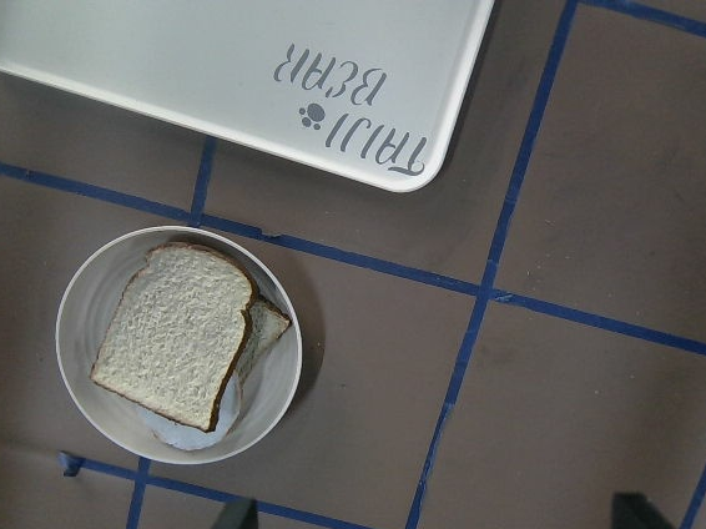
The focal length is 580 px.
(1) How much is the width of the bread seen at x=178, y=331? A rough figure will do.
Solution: 103 millimeters
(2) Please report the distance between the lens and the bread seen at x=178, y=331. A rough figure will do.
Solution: 456 millimeters
